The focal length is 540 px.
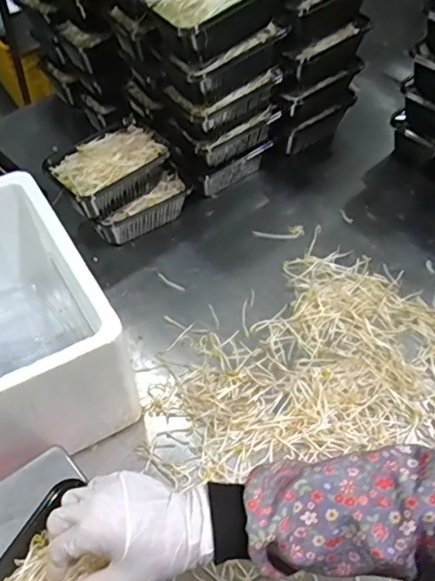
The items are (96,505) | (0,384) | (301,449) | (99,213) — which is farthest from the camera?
(99,213)

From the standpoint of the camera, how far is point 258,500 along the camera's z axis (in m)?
0.372

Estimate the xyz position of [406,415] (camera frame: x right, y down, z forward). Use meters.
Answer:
(0.253, 0.171, 0.725)

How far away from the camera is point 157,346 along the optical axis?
0.796 m

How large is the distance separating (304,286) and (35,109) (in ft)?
2.267

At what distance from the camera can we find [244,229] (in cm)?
96.7

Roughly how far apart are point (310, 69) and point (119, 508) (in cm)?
80.5

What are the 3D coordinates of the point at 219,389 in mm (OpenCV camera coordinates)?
(1, 140, 741)

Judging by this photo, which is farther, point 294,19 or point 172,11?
point 294,19

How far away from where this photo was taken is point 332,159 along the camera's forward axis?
1116mm

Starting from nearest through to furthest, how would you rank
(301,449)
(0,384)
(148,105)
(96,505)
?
(96,505) < (0,384) < (301,449) < (148,105)

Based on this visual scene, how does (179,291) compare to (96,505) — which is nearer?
(96,505)

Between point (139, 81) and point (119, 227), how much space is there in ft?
0.802

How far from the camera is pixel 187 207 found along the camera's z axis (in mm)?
1008

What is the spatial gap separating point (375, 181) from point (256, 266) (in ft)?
0.977

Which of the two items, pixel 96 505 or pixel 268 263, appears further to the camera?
pixel 268 263

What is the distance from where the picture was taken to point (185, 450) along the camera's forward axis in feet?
2.226

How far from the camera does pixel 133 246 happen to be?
933 millimetres

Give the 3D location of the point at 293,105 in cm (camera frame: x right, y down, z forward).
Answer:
(12.6, -30.3, 99.6)

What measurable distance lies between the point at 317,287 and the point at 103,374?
1.318ft

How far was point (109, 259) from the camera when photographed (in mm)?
909

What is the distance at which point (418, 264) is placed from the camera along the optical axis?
0.904 metres

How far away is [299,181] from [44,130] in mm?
518
